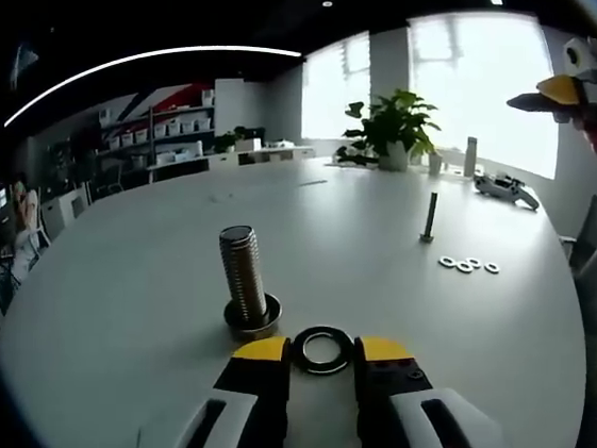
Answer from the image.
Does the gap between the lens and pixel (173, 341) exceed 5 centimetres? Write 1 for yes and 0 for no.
1
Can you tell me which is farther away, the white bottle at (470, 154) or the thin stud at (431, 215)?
The white bottle is the farther one.
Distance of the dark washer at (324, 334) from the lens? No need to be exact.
Maybe 12 centimetres.
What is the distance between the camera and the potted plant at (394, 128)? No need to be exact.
The potted plant at (394, 128) sits about 73 centimetres away.
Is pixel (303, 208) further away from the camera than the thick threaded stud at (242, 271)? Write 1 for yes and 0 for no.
1
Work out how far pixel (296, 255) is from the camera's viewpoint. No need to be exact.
22 centimetres from the camera.
